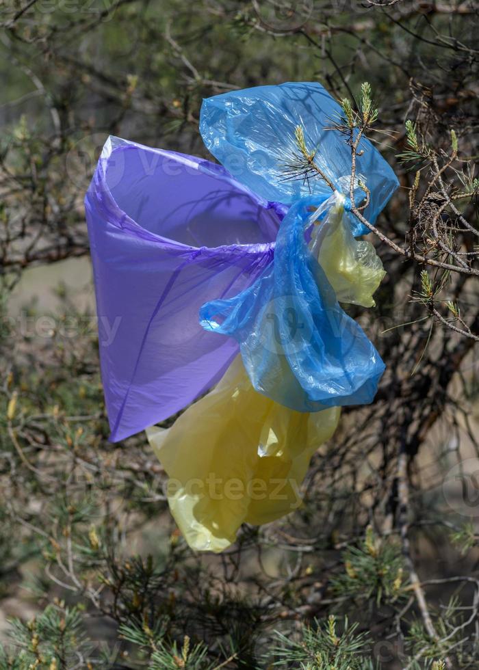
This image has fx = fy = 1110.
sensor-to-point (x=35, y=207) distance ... 6.7 feet
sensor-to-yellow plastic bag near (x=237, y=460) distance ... 5.0 feet
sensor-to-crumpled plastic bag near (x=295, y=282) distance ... 4.5 feet
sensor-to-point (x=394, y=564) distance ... 5.4 feet
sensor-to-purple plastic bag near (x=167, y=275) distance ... 4.7 feet
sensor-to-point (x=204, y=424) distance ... 5.0 feet
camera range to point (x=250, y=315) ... 4.5 feet
